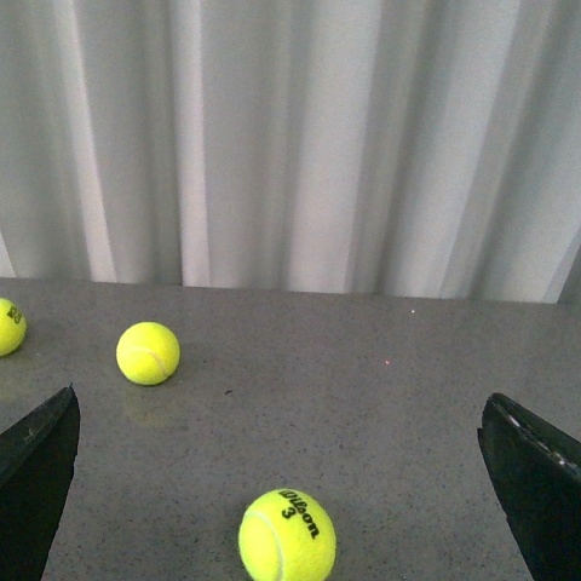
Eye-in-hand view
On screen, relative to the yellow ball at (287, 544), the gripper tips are higher.
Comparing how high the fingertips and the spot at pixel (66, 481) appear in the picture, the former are higher.
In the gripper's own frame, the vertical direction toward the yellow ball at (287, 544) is down.
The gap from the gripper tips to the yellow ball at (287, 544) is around 26 centimetres.
